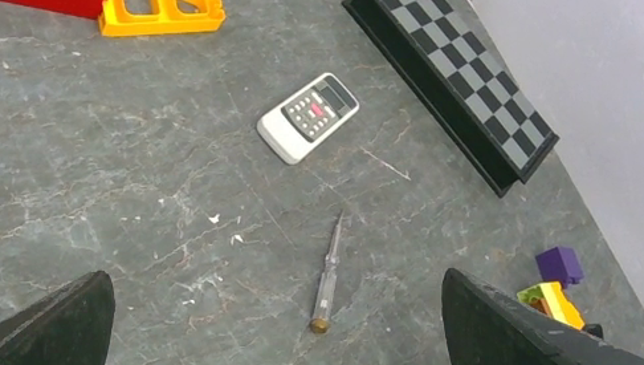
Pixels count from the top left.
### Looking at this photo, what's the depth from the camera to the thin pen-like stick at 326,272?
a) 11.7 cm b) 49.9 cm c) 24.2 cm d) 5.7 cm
b)

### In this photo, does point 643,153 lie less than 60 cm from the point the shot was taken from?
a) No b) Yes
a)

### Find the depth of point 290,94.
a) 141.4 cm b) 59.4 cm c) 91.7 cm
b)

